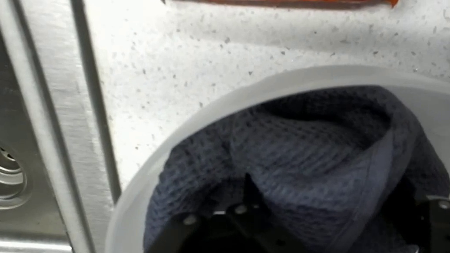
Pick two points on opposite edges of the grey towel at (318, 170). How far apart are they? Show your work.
Real size ≈ 13.0 cm
Opposite edges: (163, 170), (445, 170)
Size in the image = 445 - 163 = 282 px
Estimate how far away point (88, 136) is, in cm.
20.3
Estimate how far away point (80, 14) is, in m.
0.168
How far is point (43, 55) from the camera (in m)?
0.178
